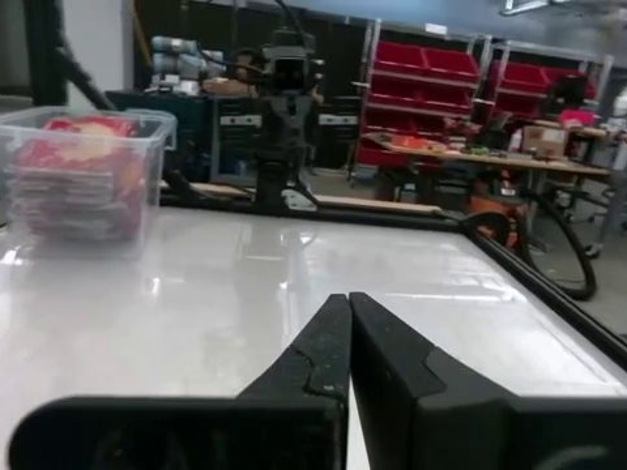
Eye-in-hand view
Q: quick check: point column 385, row 176 or point column 178, row 311 closer to cam?
A: Point column 178, row 311
Q: Guess how far point column 187, row 166 is from the lens. Use inches.
A: 108.3 inches
Q: How far into the scene is point column 578, row 359, counting from the camera (inches)?
A: 17.2 inches
Q: Under 34 inches from the camera, point column 216, row 323? Yes or no?
A: Yes
Q: Who is nearer to the camera, point column 299, row 411 or point column 401, row 443?
A: Point column 299, row 411
